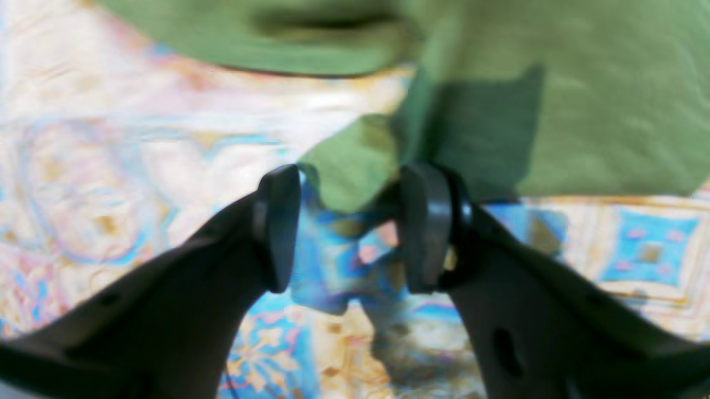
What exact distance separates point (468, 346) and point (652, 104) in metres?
0.12

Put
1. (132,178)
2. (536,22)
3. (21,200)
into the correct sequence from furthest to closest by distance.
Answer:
(21,200)
(132,178)
(536,22)

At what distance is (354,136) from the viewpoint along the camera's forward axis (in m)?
0.12

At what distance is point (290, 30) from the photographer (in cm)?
11.2

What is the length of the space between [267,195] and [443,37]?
78 millimetres

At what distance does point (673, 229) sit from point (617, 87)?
0.178 feet

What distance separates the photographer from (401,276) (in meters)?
0.14

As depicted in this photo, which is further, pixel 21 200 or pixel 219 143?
pixel 21 200

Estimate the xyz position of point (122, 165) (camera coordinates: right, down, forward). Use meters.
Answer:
(-0.123, -0.019, 0.155)

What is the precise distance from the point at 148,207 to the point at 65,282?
0.11 metres

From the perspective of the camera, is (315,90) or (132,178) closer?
(315,90)

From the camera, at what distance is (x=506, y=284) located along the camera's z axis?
0.235ft

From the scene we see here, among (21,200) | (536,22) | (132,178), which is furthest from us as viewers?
(21,200)

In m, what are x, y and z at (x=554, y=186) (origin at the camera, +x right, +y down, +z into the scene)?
(0.070, -0.006, 0.108)

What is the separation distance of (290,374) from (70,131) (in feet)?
0.59

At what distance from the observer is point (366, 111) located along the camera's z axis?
116 millimetres

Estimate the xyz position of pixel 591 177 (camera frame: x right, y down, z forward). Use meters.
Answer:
(0.080, -0.009, 0.104)

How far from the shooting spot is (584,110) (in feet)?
0.32

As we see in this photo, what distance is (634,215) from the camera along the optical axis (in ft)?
0.34

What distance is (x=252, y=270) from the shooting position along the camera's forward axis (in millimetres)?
89

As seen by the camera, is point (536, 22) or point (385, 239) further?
point (385, 239)

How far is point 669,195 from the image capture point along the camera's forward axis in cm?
10.0

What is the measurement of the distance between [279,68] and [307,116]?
2.1 cm
